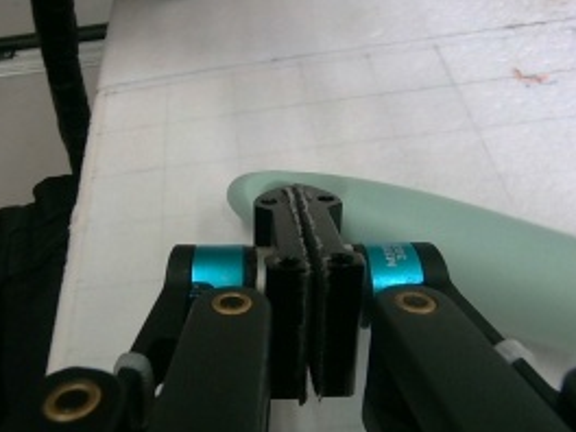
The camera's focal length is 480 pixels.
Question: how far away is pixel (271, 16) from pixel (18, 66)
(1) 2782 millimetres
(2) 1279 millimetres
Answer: 2

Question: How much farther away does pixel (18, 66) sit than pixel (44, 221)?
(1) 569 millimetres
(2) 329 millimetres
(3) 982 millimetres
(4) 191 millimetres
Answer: 3

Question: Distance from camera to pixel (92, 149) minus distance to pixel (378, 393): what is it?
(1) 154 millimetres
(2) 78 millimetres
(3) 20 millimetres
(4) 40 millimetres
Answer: 2

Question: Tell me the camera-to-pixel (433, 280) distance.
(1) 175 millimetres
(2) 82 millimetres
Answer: 2

